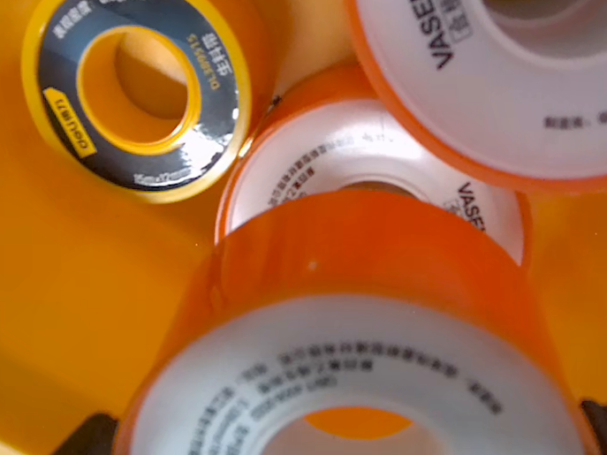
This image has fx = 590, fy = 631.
Input: Depth estimate for the surface at (299, 83), please.
A. 10.3cm B. 15.0cm
Output: B
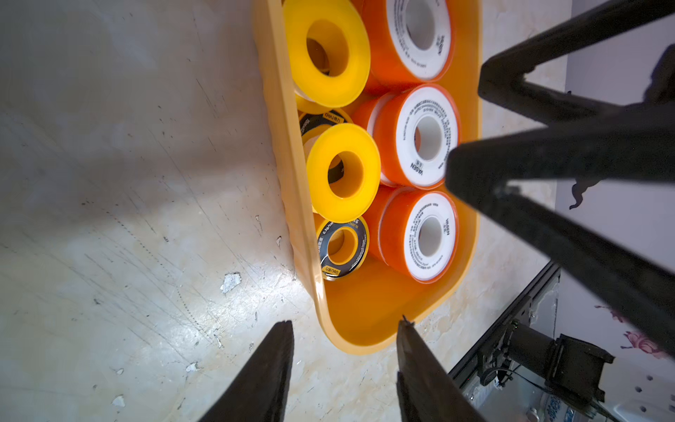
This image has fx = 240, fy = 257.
Input: Depth estimate for the surface at (575, 241), please.
A. 20.0cm B. 6.1cm C. 11.1cm
Output: B
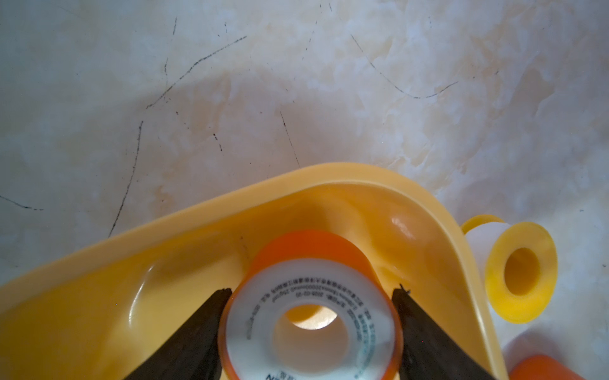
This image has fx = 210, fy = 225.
Input: Depth estimate for the surface at (229, 66), please.
A. 2.9cm B. 7.2cm C. 11.4cm D. 4.6cm
Output: C
